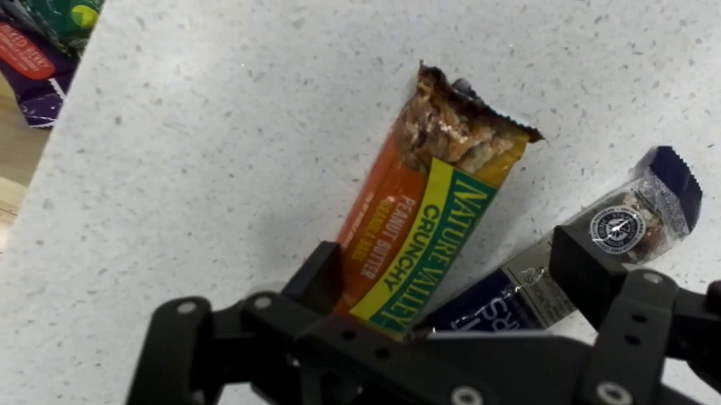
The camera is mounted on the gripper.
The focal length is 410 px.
The distance between the camera and the point at 644,61 comes out to 6.3 in.
From the viewpoint of this photo, the point at 39,353 is 6.8 in away.
The z-distance from the camera to the Nature Valley bar @ 422,225 is 5.6 in.
Seen from the camera, the point at 350,84 lies at a depth of 5.9 in.
